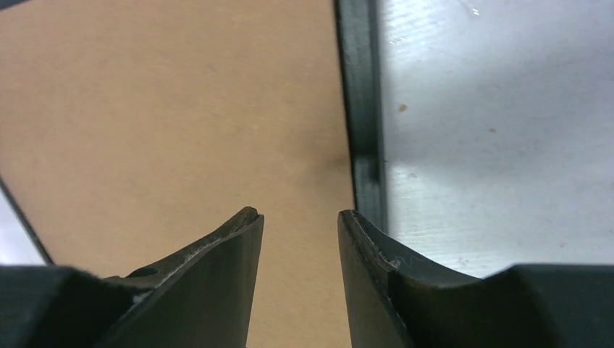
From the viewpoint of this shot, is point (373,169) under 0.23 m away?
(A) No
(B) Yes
B
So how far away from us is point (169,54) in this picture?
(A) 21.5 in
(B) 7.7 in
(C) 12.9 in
B
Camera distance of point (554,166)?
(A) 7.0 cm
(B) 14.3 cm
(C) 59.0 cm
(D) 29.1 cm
B
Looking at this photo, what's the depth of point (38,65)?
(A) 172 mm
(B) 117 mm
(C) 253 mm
C
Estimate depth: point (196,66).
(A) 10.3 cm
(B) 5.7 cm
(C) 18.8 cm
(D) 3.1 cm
C
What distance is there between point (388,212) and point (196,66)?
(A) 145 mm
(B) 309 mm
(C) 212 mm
A
